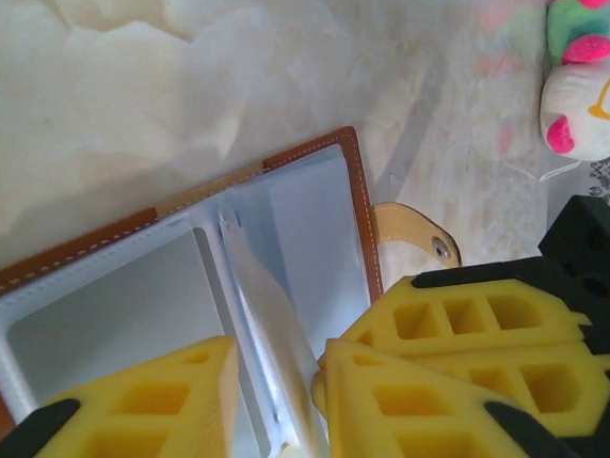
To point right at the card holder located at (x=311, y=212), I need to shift 1.1 centimetres right and 0.0 centimetres up.
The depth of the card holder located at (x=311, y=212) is 15.8 centimetres.
